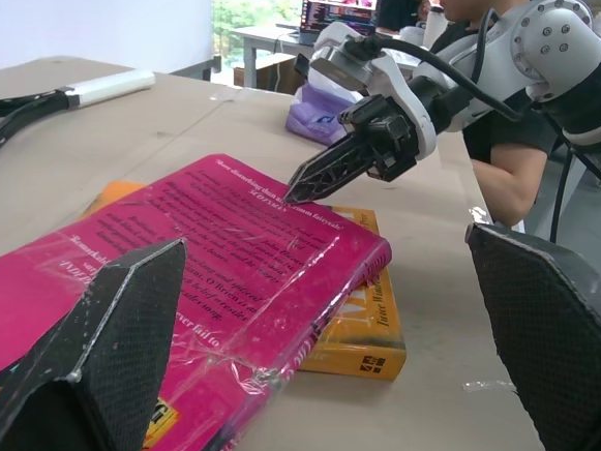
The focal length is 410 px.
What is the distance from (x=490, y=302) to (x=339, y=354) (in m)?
0.146

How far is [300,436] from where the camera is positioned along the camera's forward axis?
0.205 metres

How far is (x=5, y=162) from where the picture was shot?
41.5cm

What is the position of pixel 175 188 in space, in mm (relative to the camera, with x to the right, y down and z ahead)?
(-96, -28, 311)

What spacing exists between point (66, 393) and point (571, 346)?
7.6cm

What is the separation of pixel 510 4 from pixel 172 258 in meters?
0.977

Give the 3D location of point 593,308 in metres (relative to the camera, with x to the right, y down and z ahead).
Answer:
(0.044, 0.013, 0.062)

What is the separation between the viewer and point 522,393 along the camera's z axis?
0.257ft

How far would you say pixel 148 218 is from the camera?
278 millimetres

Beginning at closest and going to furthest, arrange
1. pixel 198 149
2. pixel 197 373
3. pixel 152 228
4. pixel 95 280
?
pixel 95 280, pixel 197 373, pixel 152 228, pixel 198 149

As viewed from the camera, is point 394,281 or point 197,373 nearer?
point 197,373

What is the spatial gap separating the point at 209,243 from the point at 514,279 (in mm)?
210

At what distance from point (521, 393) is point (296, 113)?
516 mm

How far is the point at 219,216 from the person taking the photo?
289mm

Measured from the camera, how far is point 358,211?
12.78 inches

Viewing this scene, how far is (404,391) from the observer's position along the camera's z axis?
23.9 centimetres

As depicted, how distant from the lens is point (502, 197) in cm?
71.7

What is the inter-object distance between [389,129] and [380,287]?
0.344 feet

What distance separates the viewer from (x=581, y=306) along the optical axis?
0.063 m

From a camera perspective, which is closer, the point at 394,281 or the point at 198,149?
the point at 394,281

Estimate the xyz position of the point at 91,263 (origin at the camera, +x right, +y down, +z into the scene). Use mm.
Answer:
(-124, 23, 238)

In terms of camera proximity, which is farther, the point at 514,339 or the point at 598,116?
the point at 598,116

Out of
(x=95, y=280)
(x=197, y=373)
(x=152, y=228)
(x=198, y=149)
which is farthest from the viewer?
(x=198, y=149)
